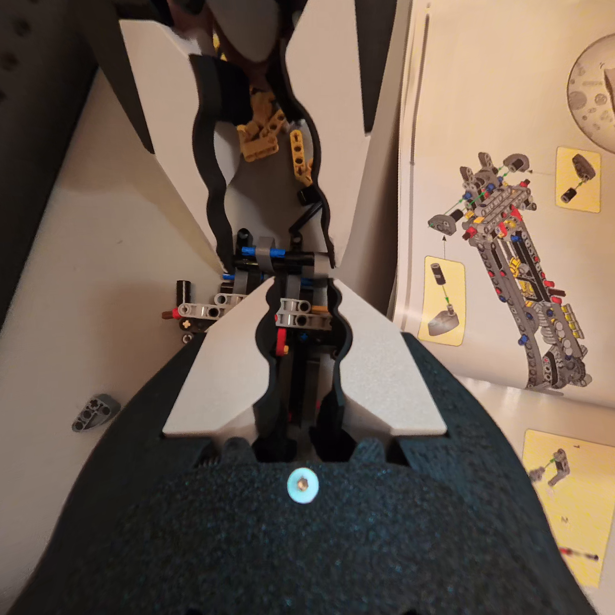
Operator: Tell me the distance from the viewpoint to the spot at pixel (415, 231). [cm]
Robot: 14.5 centimetres
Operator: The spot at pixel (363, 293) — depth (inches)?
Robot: 6.5 inches
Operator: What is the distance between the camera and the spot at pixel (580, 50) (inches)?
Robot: 6.7 inches
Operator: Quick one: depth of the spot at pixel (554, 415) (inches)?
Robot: 6.1 inches
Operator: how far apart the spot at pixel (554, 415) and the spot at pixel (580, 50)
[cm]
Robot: 23.7 centimetres
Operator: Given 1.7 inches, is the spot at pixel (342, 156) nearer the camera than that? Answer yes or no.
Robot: No
